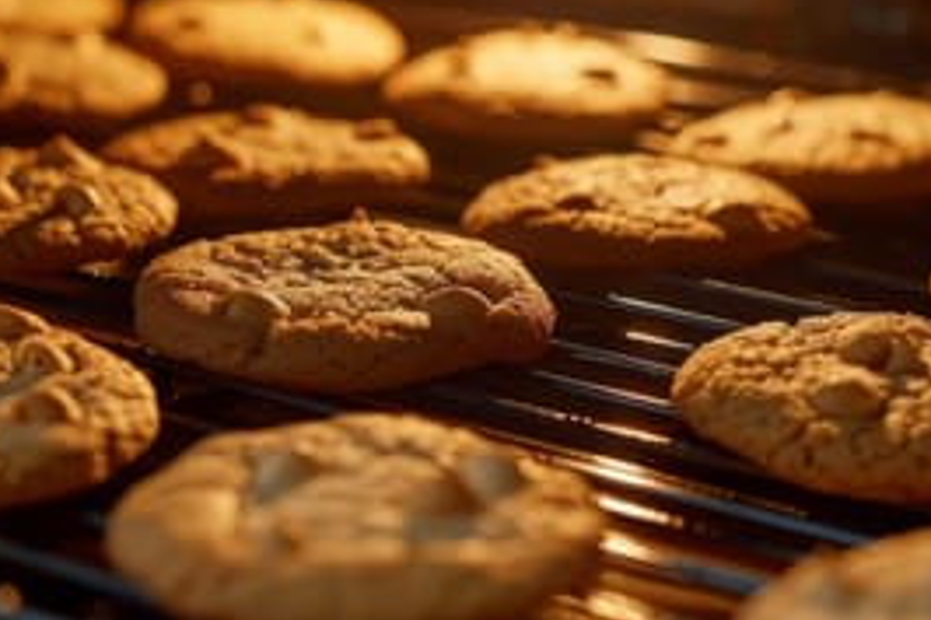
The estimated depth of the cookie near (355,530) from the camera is 47.5 centimetres.
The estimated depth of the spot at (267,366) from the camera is 57.7 centimetres.
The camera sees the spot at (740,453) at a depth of 55.2 centimetres.
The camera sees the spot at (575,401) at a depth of 58.9 centimetres.
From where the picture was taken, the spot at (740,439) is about 55.0 centimetres away.
